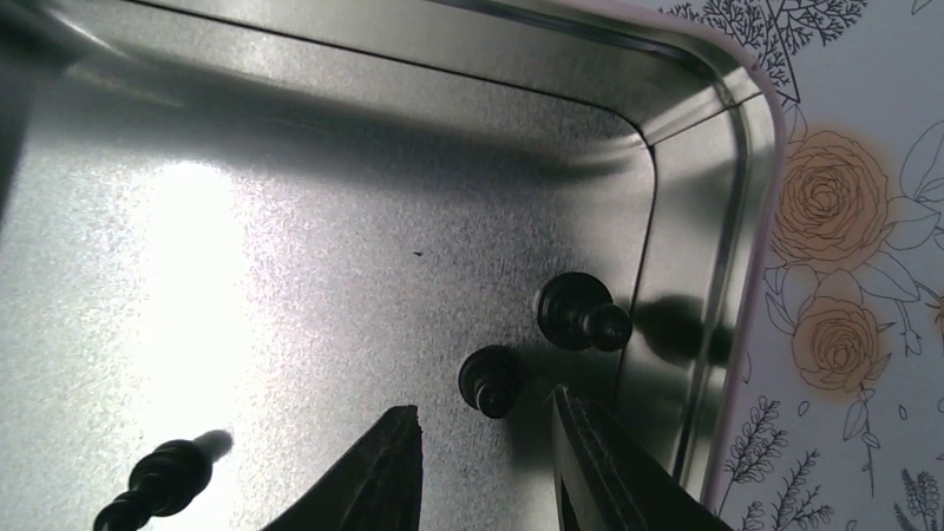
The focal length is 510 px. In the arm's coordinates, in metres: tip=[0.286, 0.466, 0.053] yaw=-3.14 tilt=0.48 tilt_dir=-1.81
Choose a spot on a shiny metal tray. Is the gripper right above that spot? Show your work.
Shiny metal tray: at (318, 152)
Where the gripper would land: (491, 411)
Error right in the picture ≈ -0.041 m
Error up in the picture ≈ 0.060 m
Picture right, in the arm's axes = (cos(yaw), sin(yaw)) = (cos(-3.14), sin(-3.14)) = (-1.000, -0.002)
Picture up, in the arm's axes = (-sin(yaw), cos(yaw)) = (0.002, -1.000)
Move = error right × picture right + error up × picture up = -0.041 × (-1.000, -0.002) + 0.060 × (0.002, -1.000) = (0.041, -0.060) m
Goal = tip + move = (0.286, 0.466) + (0.041, -0.060) = (0.327, 0.406) m
Length of the move = √(0.041² + (-0.060)²) = 0.073 m
Lined up (within 0.02 m)? 0.073 ≥ 0.02, so no
